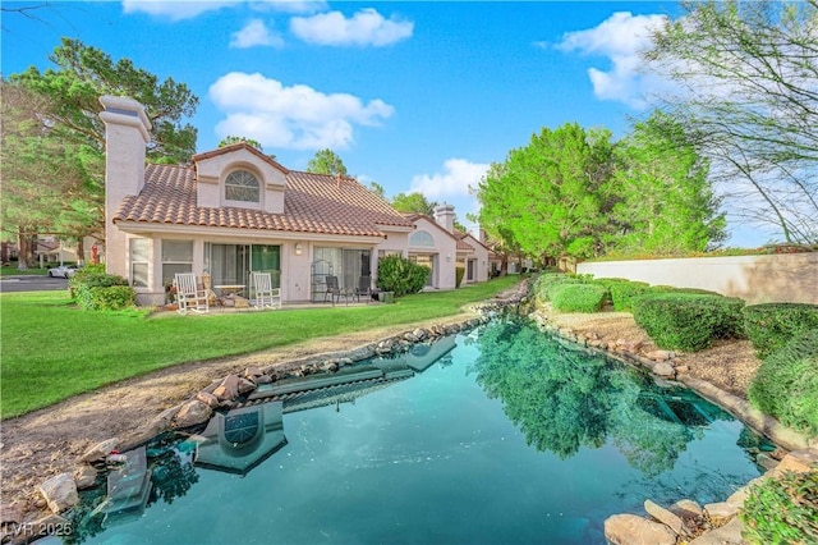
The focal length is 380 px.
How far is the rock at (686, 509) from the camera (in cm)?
367.4
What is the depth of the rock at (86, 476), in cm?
387.7
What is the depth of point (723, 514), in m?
3.484
